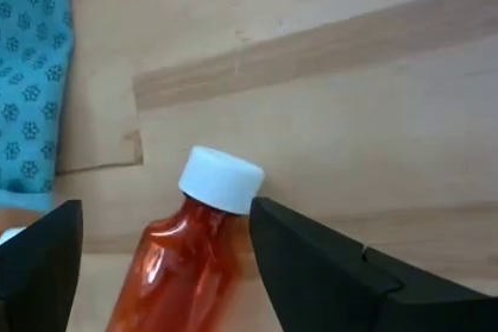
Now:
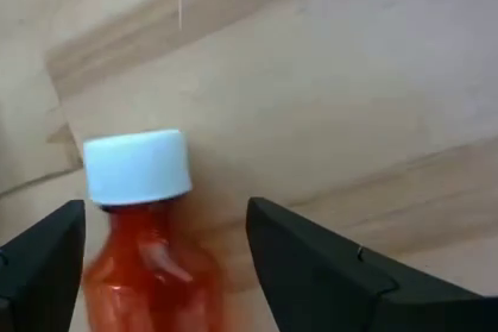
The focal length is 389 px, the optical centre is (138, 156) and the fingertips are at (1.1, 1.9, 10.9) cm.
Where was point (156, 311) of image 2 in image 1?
[184, 277]
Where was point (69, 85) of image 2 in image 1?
[146, 102]
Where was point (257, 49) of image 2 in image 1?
[286, 107]
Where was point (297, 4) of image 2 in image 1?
[321, 81]
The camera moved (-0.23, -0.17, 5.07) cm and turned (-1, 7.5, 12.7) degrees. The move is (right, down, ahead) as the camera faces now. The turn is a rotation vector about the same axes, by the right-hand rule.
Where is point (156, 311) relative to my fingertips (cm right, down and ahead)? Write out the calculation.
Same point in image 1: (184, 277)
Lens distortion: small
With the camera's turn undone = (184, 277) rotated by (1, -7.5, -12.7) degrees = (157, 261)
Shift in y = 261 - 311 = -50 px
Pixels from centre = 261 - 156 = 105 px
Depth = (focal length * move down - pixels from centre * move ahead) / shift = (389 * (-0.17) - 105 * 5.07) / (-50) = (-66.13 - 532.35) / (-50) = -598.48 / (-50) = 12.0 cm
Right of the camera = (x - centre x) * depth / focal length = (156 - 138) * 12.0 / 389 = 0.6 cm
Down from the camera = (y - centre y) * depth / focal length = (311 - 156) * 12.0 / 389 = 4.8 cm
From the fingertips = (right, down, depth) - fingertips = (0.6, 4.8, 12.0) - (1.1, 1.9, 10.9) = (-0.5, 2.9, 1.1) cm
Between the fingers? no
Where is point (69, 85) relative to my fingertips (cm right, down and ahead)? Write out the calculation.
Same point in image 1: (146, 102)
Lens distortion: small
With the camera's turn undone = (146, 102) rotated by (1, -7.5, -12.7) degrees = (82, 100)
Shift in y = 100 - 85 = 15 px
Pixels from centre = 100 - 156 = -56 px
Depth = (focal length * move down - pixels from centre * move ahead) / shift = (389 * (-0.17) - (-56) * 5.07) / 15 = (-66.13 - (-283.92)) / 15 = 217.79 / 15 = 14.5 cm
Right of the camera = (x - centre x) * depth / focal length = (69 - 138) * 14.5 / 389 = -2.6 cm
Down from the camera = (y - centre y) * depth / focal length = (85 - 156) * 14.5 / 389 = -2.6 cm
From the fingertips = (right, down, depth) - fingertips = (-2.6, -2.6, 14.5) - (1.1, 1.9, 10.9) = (-3.7, -4.5, 3.6) cm
Between the fingers? no
